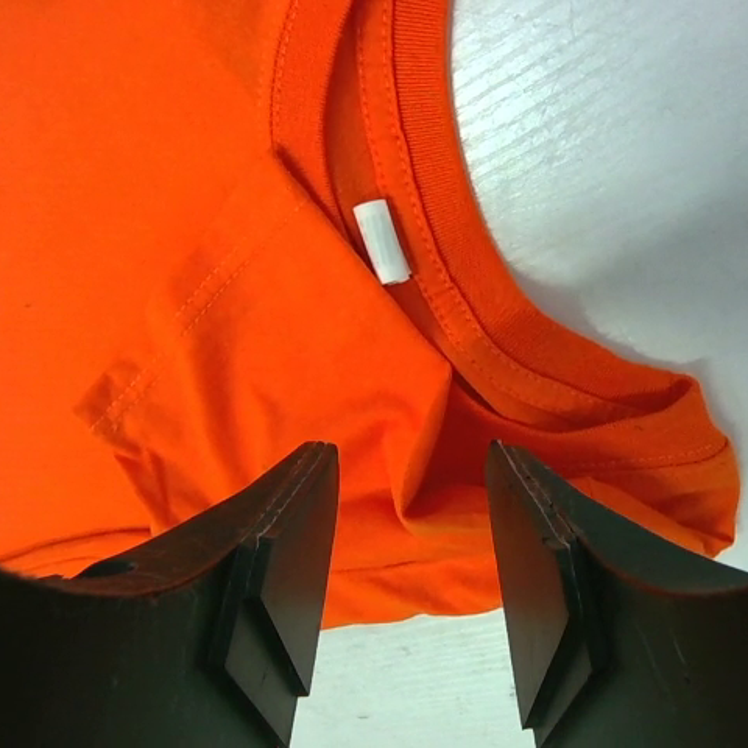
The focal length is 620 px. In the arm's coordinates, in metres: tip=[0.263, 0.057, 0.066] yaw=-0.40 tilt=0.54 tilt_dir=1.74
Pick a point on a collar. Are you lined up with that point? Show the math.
Collar: at (432, 298)
Where the gripper would land: (455, 365)
Error right in the picture ≈ -0.009 m
Error up in the picture ≈ 0.020 m
Picture right, in the arm's axes = (cos(yaw), sin(yaw)) = (cos(-0.40), sin(-0.40)) = (0.921, -0.389)
Picture up, in the arm's axes = (-sin(yaw), cos(yaw)) = (0.389, 0.921)
Move = error right * picture right + error up * picture up = -0.009 * (0.921, -0.389) + 0.020 * (0.389, 0.921) = (-0.001, 0.022) m
Goal = tip + move = (0.263, 0.057) + (-0.001, 0.022) = (0.262, 0.079) m
Length of the move = sqrt((-0.001)^2 + 0.022^2) = 0.022 m
Lined up (within 0.02 m)? 0.022 >= 0.02, so no
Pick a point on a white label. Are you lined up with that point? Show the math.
White label: at (381, 242)
Where the gripper would land: (455, 365)
Error right in the picture ≈ -0.025 m
Error up in the picture ≈ 0.037 m
Picture right, in the arm's axes = (cos(yaw), sin(yaw)) = (cos(-0.40), sin(-0.40)) = (0.921, -0.389)
Picture up, in the arm's axes = (-sin(yaw), cos(yaw)) = (0.389, 0.921)
Move = error right * picture right + error up * picture up = -0.025 * (0.921, -0.389) + 0.037 * (0.389, 0.921) = (-0.009, 0.044) m
Goal = tip + move = (0.263, 0.057) + (-0.009, 0.044) = (0.254, 0.101) m
Length of the move = sqrt((-0.009)^2 + 0.044^2) = 0.045 m
Lined up (within 0.02 m)? 0.045 >= 0.02, so no
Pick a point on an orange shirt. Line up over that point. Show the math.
Orange shirt: at (151, 234)
Where the gripper would land: (455, 365)
Error right in the picture ≈ -0.119 m
Error up in the picture ≈ 0.032 m
Picture right, in the arm's axes = (cos(yaw), sin(yaw)) = (cos(-0.40), sin(-0.40)) = (0.921, -0.389)
Picture up, in the arm's axes = (-sin(yaw), cos(yaw)) = (0.389, 0.921)
Move = error right * picture right + error up * picture up = -0.119 * (0.921, -0.389) + 0.032 * (0.389, 0.921) = (-0.097, 0.076) m
Goal = tip + move = (0.263, 0.057) + (-0.097, 0.076) = (0.166, 0.133) m
Length of the move = sqrt((-0.097)^2 + 0.076^2) = 0.123 m
Lined up before moving (within 0.02 m)? 0.123 >= 0.02, so no
